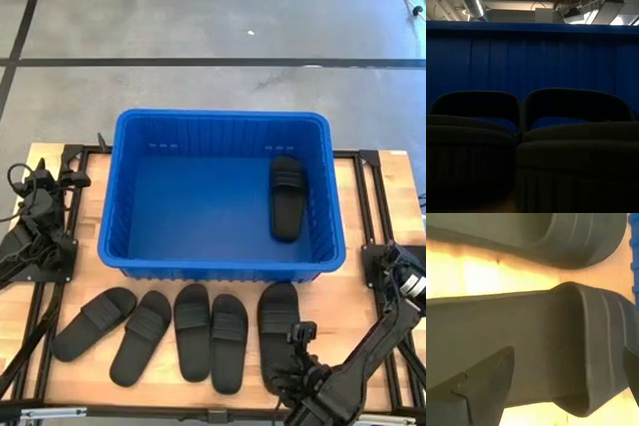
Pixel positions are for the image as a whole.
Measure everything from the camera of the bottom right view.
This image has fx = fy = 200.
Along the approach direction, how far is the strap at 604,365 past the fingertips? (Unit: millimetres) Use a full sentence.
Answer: Measured along the approach axis, the fingertips are short of the strap at 604,365 by 41 millimetres.
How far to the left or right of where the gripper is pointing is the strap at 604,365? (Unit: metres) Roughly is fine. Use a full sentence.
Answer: Measured left/right from the fingertips, the strap at 604,365 sits 0.03 metres right.
